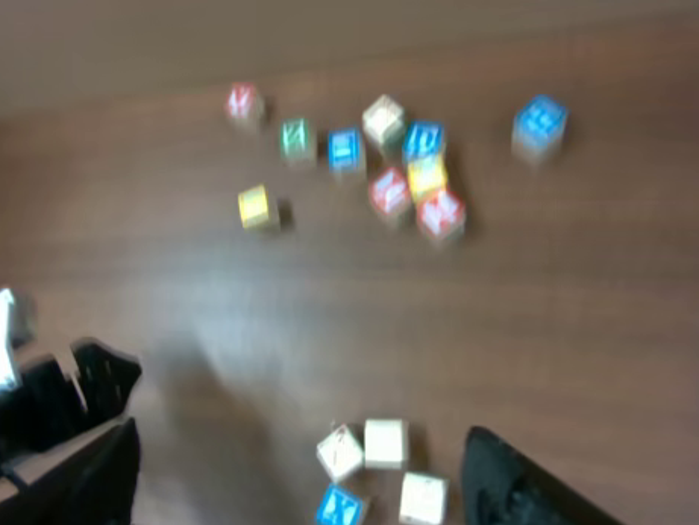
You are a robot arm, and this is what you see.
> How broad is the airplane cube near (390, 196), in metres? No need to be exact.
0.04m
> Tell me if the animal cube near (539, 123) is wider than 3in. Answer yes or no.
no
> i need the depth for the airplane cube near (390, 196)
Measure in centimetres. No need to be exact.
44cm
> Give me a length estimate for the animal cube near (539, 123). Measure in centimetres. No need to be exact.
6cm
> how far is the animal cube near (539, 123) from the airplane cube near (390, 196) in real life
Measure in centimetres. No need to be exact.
14cm
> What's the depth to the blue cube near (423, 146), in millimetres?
442mm
